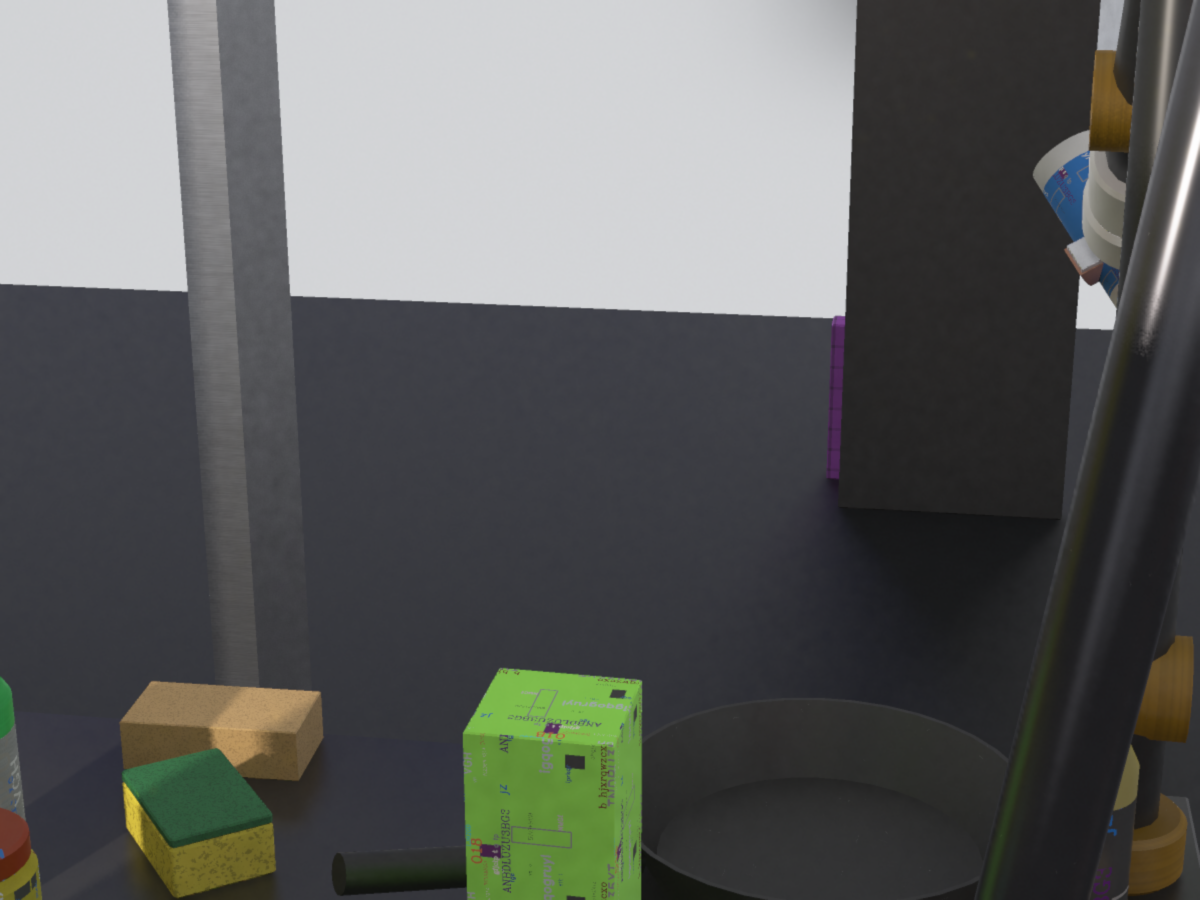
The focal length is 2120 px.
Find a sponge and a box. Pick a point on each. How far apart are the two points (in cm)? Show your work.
Sponge: pixel (198, 822), depth ~ 118.1 cm
Box: pixel (227, 725), depth ~ 130.2 cm
Difference in the image plane ~ 3.9 cm
Depth difference = 130.2 - 118.1 = 12.1 cm
Straight-line distance = sqrt(difference in the image plane**2 + depth difference**2) = sqrt(3.9**2 + 12.1**2) = 12.7 cm
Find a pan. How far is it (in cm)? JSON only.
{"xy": [783, 808], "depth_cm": 126.3}
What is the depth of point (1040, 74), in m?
3.940
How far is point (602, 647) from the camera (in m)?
3.670
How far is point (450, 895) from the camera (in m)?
1.181
